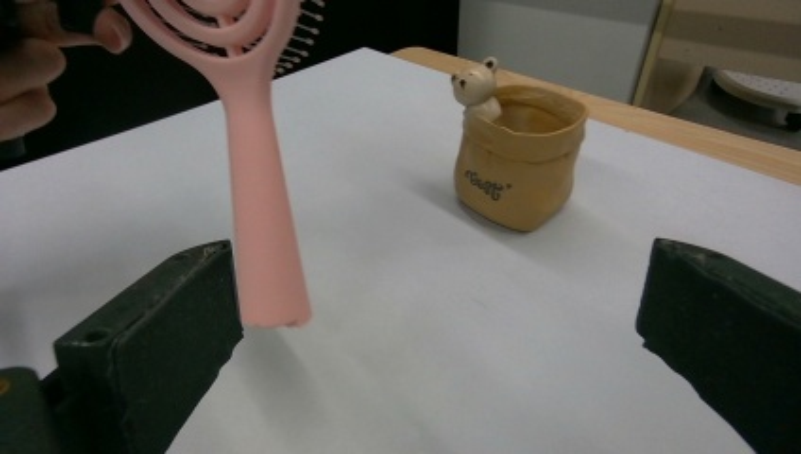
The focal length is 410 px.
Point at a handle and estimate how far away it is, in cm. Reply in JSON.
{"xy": [271, 284], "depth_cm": 16.4}
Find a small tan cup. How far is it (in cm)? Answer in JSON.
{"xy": [518, 150], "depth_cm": 24.7}
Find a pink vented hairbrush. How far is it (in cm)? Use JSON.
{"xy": [225, 34], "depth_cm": 14.7}
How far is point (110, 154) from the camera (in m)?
0.428
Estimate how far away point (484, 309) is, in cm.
24.2
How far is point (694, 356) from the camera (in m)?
0.078
